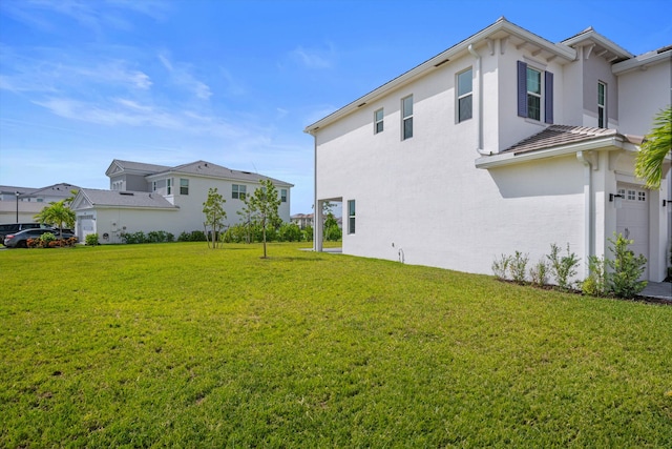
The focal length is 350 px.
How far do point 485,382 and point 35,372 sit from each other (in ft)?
15.6

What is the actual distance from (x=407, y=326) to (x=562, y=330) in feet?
7.13

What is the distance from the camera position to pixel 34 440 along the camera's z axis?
2.75m

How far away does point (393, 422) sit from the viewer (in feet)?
9.82

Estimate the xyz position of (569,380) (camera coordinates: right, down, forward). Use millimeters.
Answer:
(2438, 1622, 3674)

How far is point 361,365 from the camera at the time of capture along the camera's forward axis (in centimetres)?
399

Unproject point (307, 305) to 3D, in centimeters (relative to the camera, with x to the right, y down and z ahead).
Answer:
(-53, 147, 641)

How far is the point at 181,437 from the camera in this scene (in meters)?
2.77

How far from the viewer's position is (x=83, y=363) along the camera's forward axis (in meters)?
3.97

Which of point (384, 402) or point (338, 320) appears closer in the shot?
point (384, 402)

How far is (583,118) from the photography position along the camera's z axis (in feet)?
34.4

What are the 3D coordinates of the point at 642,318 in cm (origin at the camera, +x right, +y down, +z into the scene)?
(486, 148, 559)

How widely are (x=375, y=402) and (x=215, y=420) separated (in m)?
1.41

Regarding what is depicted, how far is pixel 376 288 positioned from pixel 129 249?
1697 cm

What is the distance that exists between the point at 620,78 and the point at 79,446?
16.1 m

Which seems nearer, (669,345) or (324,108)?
(669,345)

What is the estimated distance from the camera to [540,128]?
995cm

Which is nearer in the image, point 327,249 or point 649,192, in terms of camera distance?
point 649,192

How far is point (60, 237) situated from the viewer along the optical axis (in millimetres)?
23750

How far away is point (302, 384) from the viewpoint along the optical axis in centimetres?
355

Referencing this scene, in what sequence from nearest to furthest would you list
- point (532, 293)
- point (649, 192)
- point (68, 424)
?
point (68, 424)
point (532, 293)
point (649, 192)

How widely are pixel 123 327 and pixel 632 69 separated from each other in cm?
1568

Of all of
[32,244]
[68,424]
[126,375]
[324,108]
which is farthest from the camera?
[32,244]
